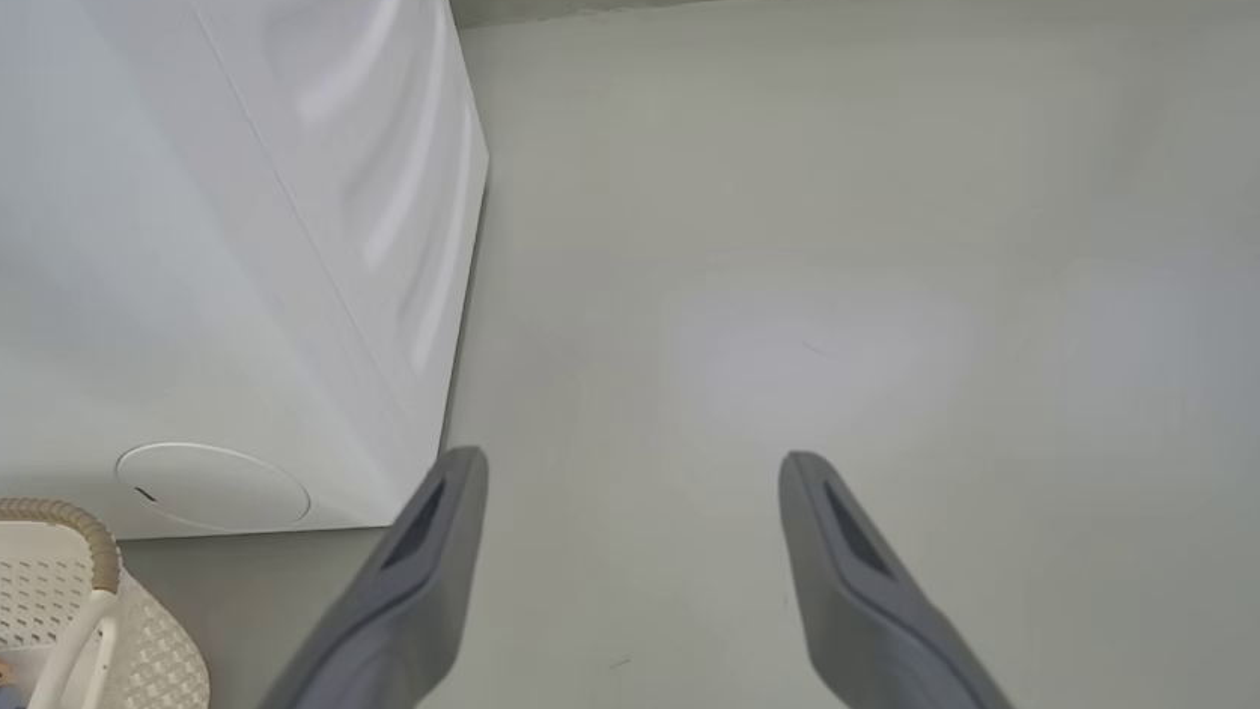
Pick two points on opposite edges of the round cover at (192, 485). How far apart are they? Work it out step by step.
Actual size ≈ 10.8 cm
Endpoints: (114, 473), (310, 505)
Size in the image = √((310 − 114)² + (505 − 473)²) = 199 px
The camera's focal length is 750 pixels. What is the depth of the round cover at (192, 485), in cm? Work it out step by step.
Distance = focal length × actual size / size in the image = 750 × 10.8 / 199 = 40.7 cm
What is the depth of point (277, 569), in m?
0.479
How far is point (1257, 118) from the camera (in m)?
0.659
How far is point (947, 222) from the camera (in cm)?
62.0
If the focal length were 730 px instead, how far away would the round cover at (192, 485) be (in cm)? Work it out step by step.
Distance = focal length × actual size / size in the image = 730 × 10.8 / 199 = 39.6 cm
